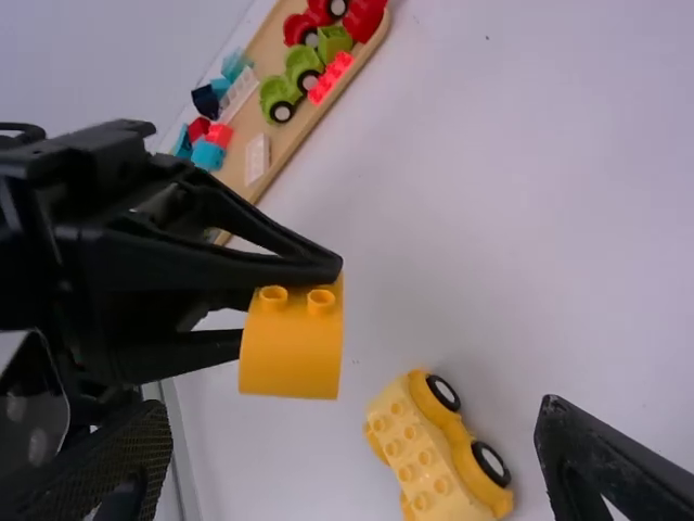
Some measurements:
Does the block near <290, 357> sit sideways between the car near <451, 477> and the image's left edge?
Yes
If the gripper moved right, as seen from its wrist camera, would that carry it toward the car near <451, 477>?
Yes
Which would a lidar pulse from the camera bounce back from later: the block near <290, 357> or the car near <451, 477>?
The car
